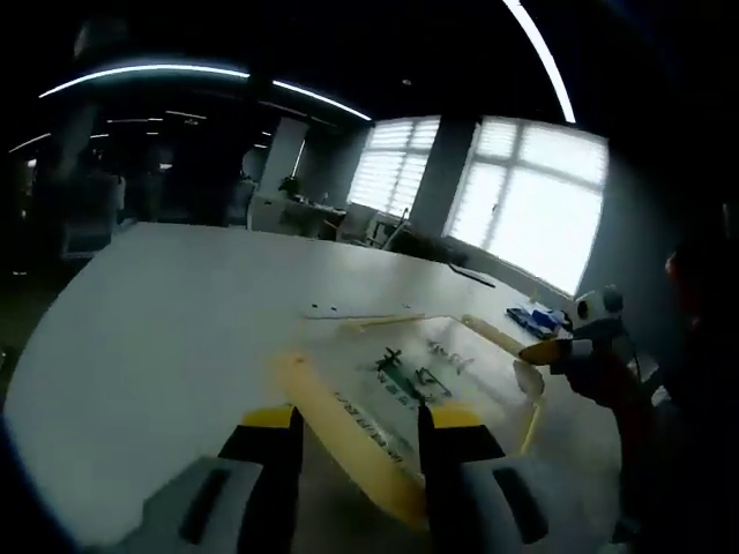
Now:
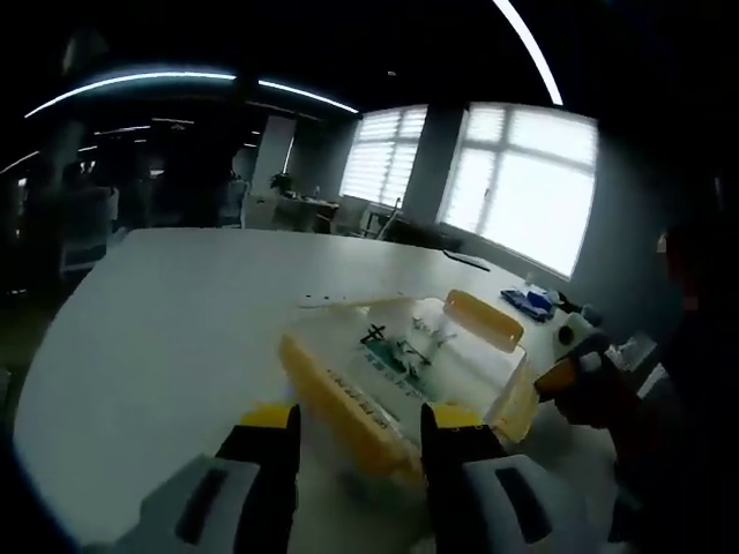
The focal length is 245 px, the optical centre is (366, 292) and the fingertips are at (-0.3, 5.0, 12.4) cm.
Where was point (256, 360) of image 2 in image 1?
[258, 373]
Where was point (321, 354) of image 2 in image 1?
[327, 375]
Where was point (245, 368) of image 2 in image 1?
[246, 380]
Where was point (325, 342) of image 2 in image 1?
[332, 362]
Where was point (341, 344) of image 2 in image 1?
[349, 364]
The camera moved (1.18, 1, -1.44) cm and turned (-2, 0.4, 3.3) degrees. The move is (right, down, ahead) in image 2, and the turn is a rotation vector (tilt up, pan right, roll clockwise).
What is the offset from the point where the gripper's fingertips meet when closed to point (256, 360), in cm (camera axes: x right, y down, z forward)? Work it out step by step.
In image 1: (258, 373)
Lens distortion: too large to triangulate
Depth by eye ≈ 25.5 cm
Right of the camera ≈ -12.6 cm
Down from the camera ≈ 7.8 cm
From the fingertips = (right, down, depth) − fingertips = (-12.6, 7.8, 25.5) − (-0.3, 5.0, 12.4) = (-12.3, 2.8, 13.1) cm
If I closed now, would that point be between the fingertips? no
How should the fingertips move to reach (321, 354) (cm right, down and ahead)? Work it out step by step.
In image 1: (327, 375)
Lens distortion: too large to triangulate
Depth by eye ≈ 15.0 cm
Right of the camera = (x − centre x) × depth / focal length = (321 − 366) × 15.0 / 245 = -2.8 cm
Down from the camera = (y − centre y) × depth / focal length = (354 − 292) × 15.0 / 245 = 3.8 cm
From the fingertips = (right, down, depth) − fingertips = (-2.8, 3.8, 15.0) − (-0.3, 5.0, 12.4) = (-2.5, -1.2, 2.6) cm
If I closed now, would that point be between the fingertips? no
